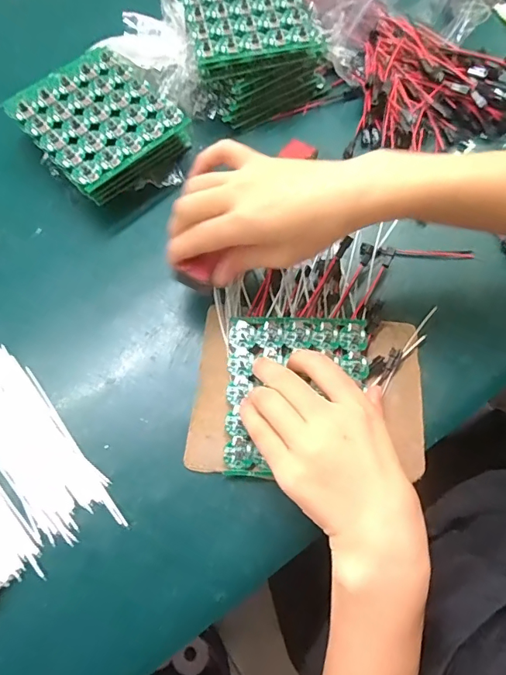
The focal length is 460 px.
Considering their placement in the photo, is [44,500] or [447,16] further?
[447,16]

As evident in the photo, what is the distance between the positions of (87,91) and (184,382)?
0.881ft

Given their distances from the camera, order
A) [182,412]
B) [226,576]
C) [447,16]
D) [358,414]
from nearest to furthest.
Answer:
[358,414], [226,576], [182,412], [447,16]

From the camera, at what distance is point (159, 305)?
380 mm

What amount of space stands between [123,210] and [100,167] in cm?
4.8

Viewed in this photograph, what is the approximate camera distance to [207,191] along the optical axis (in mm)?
301

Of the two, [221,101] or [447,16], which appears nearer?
[221,101]

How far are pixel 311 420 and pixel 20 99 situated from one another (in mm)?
365

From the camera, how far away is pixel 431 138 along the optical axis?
1.465ft

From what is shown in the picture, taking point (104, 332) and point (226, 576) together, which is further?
point (104, 332)

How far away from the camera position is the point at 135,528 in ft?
1.05

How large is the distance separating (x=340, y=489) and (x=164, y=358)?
0.569 feet

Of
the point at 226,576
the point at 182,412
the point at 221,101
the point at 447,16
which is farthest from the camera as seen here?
the point at 447,16

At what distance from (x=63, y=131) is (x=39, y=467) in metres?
0.27

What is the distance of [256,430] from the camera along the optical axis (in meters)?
0.29

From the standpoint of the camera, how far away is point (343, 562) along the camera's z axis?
254 mm

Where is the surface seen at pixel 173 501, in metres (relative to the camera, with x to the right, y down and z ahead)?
(-0.057, 0.117, 0.330)

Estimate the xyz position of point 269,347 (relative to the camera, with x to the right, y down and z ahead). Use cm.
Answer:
(1.3, 0.7, 35.5)

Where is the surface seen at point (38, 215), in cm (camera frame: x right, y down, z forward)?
(-19.3, -11.0, 40.6)

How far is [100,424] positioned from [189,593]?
13.3 centimetres

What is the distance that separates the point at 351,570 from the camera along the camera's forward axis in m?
0.25

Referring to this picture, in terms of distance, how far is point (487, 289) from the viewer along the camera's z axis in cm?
39.8

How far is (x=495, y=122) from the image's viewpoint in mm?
448
